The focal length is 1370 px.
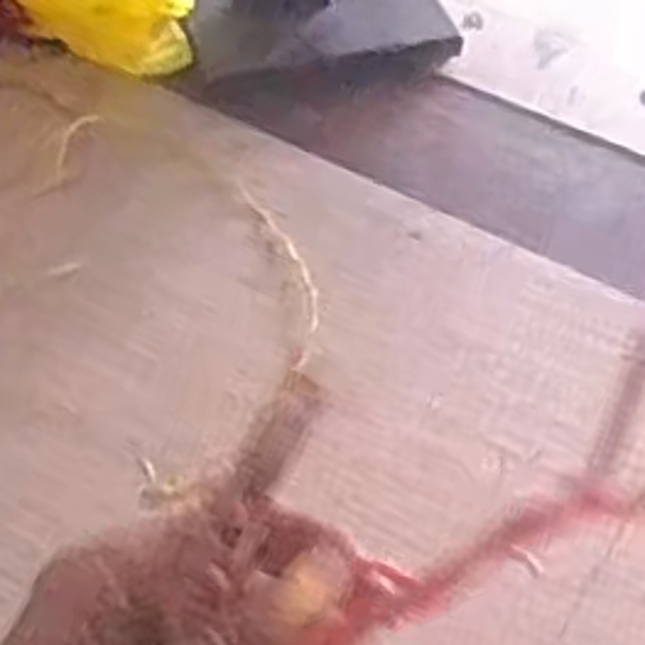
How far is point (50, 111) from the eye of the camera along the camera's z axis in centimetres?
153.0

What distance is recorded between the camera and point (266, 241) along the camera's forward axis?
1.339m

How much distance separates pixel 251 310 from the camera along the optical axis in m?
1.307

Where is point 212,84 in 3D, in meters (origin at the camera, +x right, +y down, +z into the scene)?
(-0.126, -0.272, 1.557)

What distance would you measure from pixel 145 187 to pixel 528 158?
411 millimetres

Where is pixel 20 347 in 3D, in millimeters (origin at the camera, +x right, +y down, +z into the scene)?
(-293, 24, 1316)

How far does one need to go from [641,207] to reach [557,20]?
0.405 m

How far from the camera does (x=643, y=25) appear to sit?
175.7 centimetres

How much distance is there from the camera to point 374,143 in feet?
5.075

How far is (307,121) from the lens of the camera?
61.59 inches

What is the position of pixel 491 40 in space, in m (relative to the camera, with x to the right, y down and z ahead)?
(0.193, -0.324, 1.590)

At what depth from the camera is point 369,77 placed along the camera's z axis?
1549mm

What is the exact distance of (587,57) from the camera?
1.594 meters

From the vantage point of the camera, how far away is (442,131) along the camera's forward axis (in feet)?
4.997
